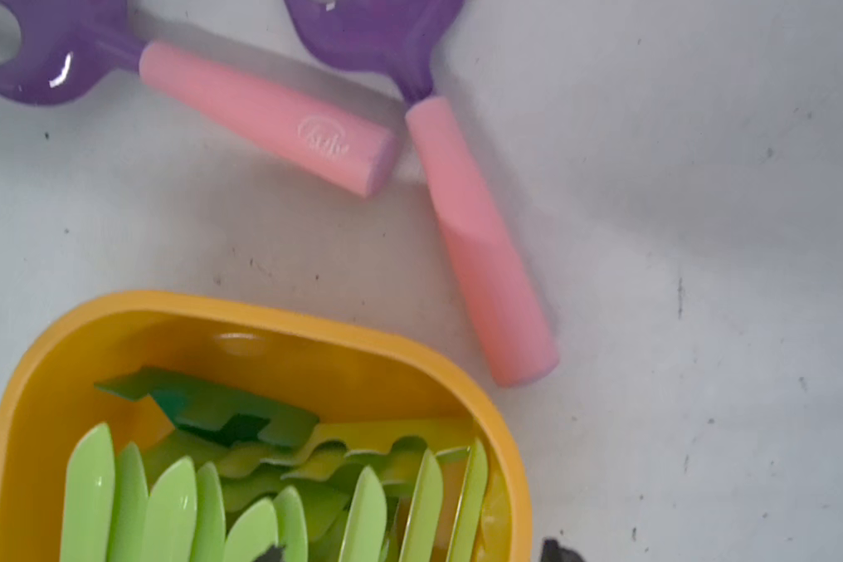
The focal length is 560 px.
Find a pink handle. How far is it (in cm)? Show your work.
Position in the image: (497, 286)
Edge pixels: (423, 101), (532, 380)
Span in pixels = sqrt((532 - 423)^2 + (380 - 101)^2) = 300 px
True span: about 10.2 cm
Distance from the camera = focal length * true span / span in pixels = 560 * 10.2 / 300 = 19.0 cm
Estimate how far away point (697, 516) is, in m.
0.209
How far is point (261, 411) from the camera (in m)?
0.178
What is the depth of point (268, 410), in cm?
18.0
